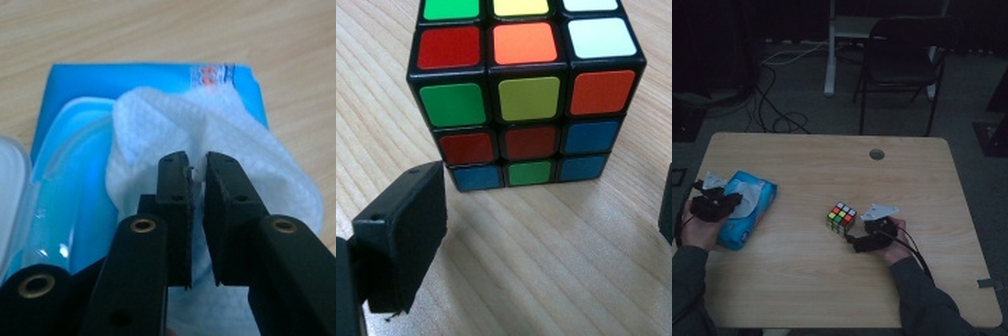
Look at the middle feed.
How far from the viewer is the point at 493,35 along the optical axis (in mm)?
67

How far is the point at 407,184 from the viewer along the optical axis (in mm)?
76

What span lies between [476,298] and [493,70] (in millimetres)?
70

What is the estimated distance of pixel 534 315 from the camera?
0.303 ft

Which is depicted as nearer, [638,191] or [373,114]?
[638,191]

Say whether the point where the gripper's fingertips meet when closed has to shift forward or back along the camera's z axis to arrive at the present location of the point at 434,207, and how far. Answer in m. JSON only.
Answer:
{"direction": "back", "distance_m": 0.029}

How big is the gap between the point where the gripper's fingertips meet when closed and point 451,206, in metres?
0.036

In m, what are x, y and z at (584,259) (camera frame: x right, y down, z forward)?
(0.027, 0.031, 0.100)

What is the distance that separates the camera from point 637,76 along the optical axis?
6.4 centimetres

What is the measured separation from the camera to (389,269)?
6.3cm

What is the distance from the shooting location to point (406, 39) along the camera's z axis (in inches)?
6.50

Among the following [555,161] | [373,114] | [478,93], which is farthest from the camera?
[373,114]

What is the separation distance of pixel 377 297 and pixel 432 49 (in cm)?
5.4

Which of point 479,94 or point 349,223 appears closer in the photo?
point 479,94

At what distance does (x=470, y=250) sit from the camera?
0.104 m

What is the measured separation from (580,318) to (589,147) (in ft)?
0.171

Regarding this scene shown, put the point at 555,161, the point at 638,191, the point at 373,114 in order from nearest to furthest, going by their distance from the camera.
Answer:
the point at 555,161 < the point at 638,191 < the point at 373,114

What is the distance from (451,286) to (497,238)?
2.1 cm

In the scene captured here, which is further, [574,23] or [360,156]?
[360,156]

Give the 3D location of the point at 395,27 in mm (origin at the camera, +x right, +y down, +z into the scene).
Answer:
(-60, -78, 171)

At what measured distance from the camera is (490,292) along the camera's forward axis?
97 mm

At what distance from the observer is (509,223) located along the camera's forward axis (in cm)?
10.8

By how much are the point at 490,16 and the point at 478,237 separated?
69 millimetres

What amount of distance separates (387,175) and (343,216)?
2.1 cm

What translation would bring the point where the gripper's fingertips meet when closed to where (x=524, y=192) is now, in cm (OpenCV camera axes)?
(-0.8, 0.3, 0.3)

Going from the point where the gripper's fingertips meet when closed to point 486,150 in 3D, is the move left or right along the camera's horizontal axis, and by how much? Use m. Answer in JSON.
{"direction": "left", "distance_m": 0.021}

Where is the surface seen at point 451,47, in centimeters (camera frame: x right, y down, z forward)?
(-1.1, -2.6, 6.6)
